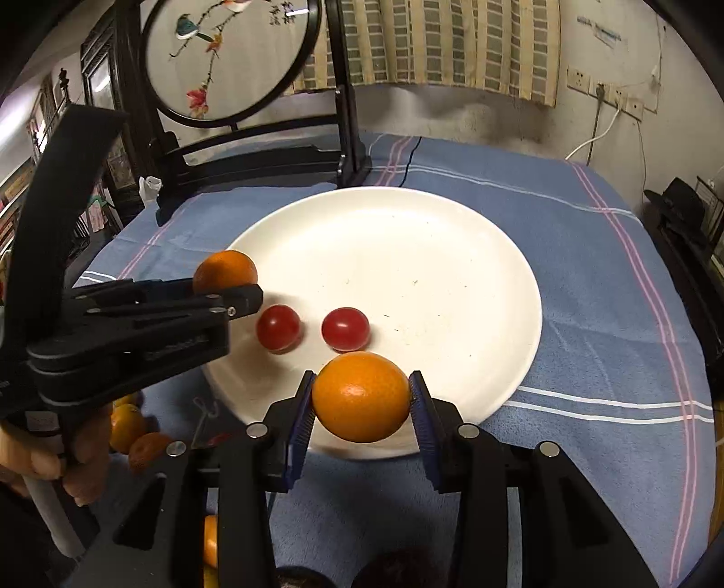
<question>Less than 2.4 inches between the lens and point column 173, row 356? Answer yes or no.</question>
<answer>no</answer>
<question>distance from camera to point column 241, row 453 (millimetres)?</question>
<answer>62 millimetres</answer>
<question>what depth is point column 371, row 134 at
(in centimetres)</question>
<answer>47.7 centimetres</answer>
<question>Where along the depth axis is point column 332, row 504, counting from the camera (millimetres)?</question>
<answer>127 millimetres</answer>
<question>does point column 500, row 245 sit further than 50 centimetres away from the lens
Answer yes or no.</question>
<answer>no</answer>
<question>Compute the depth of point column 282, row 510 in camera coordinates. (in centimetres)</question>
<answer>12.4 centimetres</answer>
